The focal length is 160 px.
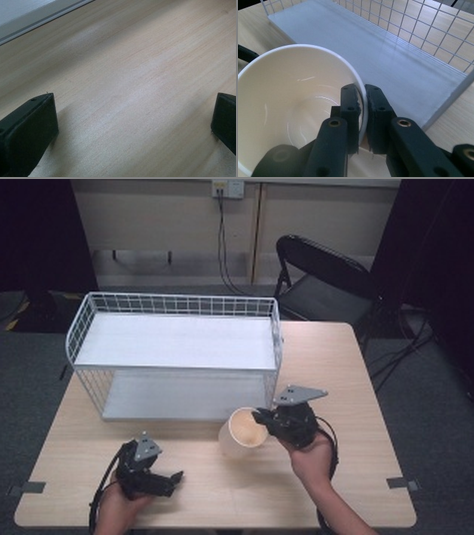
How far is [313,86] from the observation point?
18.0cm

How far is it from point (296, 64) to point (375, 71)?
0.135 m

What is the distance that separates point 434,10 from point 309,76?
374mm

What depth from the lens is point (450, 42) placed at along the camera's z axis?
0.324 meters

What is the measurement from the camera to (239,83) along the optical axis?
110mm

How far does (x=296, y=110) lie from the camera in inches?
7.16

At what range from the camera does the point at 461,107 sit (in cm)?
23.6

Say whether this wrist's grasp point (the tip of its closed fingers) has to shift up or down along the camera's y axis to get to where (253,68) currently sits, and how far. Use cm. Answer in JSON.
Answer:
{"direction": "up", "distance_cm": 2.2}

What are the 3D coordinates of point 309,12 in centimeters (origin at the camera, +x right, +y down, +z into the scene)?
(-11.1, -18.1, 37.1)

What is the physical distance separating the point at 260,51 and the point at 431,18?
0.380 metres

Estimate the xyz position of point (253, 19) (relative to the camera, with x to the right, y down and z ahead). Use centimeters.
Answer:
(-25.4, -17.1, 37.7)

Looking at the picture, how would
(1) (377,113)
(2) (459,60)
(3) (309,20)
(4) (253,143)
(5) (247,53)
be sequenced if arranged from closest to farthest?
(1) (377,113) < (4) (253,143) < (5) (247,53) < (2) (459,60) < (3) (309,20)

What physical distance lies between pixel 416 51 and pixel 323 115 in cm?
19.8

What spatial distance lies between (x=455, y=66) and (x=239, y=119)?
1.010 feet

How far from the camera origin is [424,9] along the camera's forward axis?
15.72 inches

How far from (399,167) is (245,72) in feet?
0.393

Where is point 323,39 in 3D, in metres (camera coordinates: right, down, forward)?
(-0.062, -0.095, 0.305)

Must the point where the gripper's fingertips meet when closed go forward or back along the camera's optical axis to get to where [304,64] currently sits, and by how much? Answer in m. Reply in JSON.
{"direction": "forward", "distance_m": 0.045}

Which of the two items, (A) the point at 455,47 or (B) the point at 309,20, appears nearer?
(A) the point at 455,47

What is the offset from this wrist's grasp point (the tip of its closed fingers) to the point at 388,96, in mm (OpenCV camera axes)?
(43, 4, 115)

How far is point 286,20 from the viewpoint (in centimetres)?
34.8

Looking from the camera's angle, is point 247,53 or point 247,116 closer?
point 247,116

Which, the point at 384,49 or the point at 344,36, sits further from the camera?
the point at 344,36

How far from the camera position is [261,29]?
0.350 metres

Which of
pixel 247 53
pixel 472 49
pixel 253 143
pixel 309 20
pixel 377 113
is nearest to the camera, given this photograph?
pixel 377 113

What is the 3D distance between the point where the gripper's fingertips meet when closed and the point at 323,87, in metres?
0.078

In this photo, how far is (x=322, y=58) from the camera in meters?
0.145
